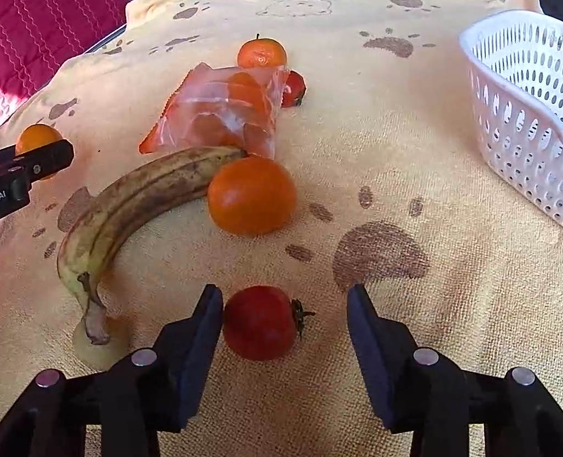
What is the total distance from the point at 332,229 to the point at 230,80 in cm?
10.1

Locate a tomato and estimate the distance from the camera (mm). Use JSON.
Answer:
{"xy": [261, 322], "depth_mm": 118}

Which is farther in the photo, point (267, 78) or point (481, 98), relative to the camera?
point (267, 78)

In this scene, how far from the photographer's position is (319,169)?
0.191m

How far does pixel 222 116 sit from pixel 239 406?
0.476ft

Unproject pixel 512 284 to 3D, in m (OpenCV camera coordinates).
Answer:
(0.108, 0.028, 0.129)

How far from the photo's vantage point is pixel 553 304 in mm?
118

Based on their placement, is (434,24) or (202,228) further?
(434,24)

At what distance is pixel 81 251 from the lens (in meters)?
0.145

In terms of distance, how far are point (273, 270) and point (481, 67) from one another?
130 mm

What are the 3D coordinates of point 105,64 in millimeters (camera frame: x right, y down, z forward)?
(-226, -207, 352)

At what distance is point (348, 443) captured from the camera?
0.104m

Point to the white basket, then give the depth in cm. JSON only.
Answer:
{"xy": [559, 109], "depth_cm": 18.2}

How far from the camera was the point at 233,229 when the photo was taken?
0.157 metres

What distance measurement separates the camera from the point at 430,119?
0.663 ft

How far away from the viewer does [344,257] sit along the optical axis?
15.5 centimetres

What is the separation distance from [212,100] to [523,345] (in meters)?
0.200

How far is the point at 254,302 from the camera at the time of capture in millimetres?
122

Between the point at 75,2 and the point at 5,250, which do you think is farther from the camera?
the point at 75,2
